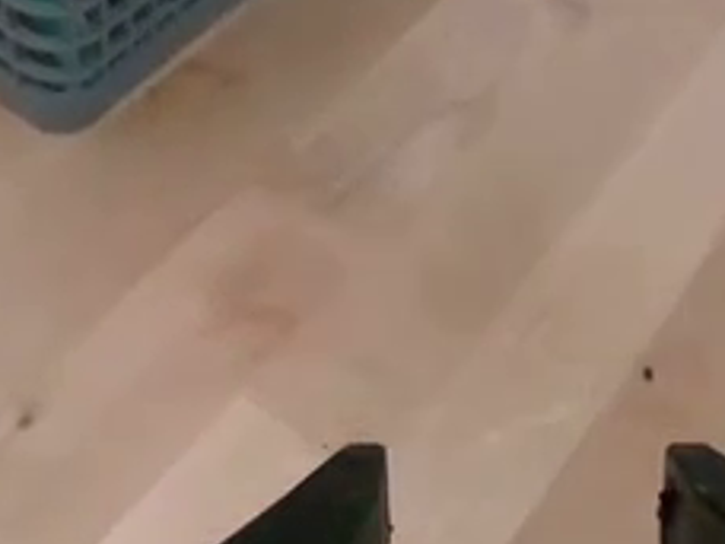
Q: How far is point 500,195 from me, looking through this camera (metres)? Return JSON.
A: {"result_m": 0.371}
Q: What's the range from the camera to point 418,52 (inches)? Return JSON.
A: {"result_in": 15.5}
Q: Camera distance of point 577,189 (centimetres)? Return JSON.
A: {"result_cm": 37.8}
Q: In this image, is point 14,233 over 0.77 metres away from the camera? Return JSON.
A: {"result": false}
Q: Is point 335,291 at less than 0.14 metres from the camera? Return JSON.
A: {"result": false}
